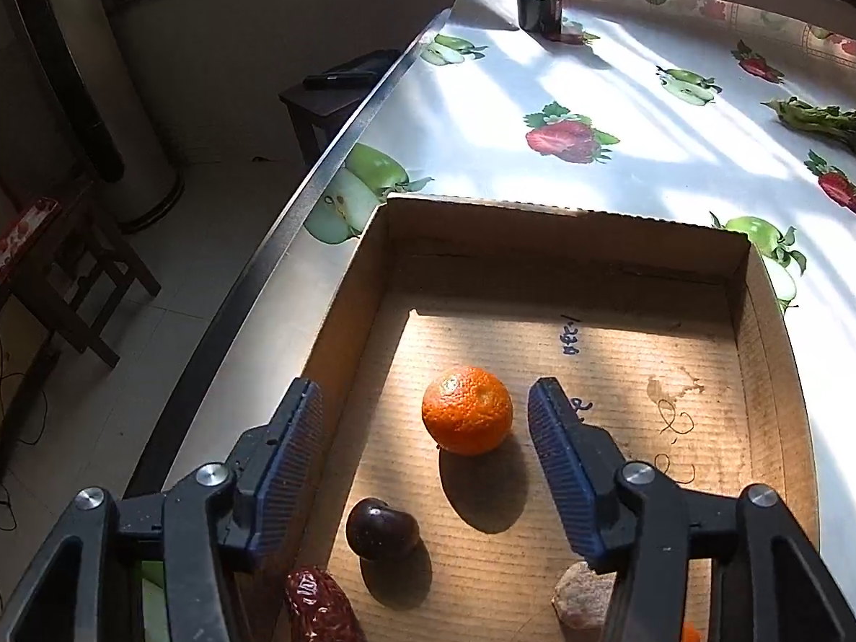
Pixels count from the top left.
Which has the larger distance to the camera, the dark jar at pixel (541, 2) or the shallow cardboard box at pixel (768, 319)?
dark jar

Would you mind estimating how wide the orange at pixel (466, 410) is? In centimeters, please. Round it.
4

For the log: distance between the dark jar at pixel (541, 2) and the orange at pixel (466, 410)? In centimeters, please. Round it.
49

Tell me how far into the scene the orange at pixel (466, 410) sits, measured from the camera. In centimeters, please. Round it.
16

